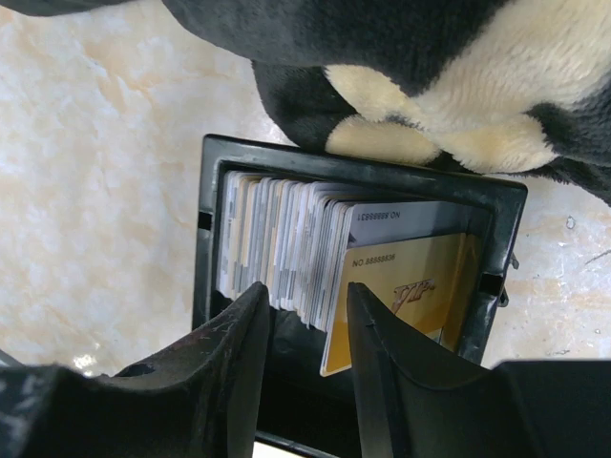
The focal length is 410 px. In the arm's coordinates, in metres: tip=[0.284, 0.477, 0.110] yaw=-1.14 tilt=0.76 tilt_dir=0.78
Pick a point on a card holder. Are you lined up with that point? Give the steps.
Card holder: pixel (306, 410)
Spot straight below the gripper: (315, 283)
Error right in the image ≈ -0.027 m
Error up in the image ≈ -0.099 m
Image right, in the arm's axes = (cos(yaw), sin(yaw)) = (cos(-1.14), sin(-1.14)) = (0.418, -0.909)
Image up, in the arm's axes = (-sin(yaw), cos(yaw)) = (0.909, 0.418)
Move = error right × image right + error up × image up = -0.027 × (0.418, -0.909) + (-0.099) × (0.909, 0.418) = (-0.101, -0.017) m
New position = tip + move = (0.284, 0.477) + (-0.101, -0.017) = (0.183, 0.460) m
Distance to move = √((-0.101)² + (-0.017)²) = 0.102 m
Lined up (within 0.02 m)? 0.102 ≥ 0.02, so no
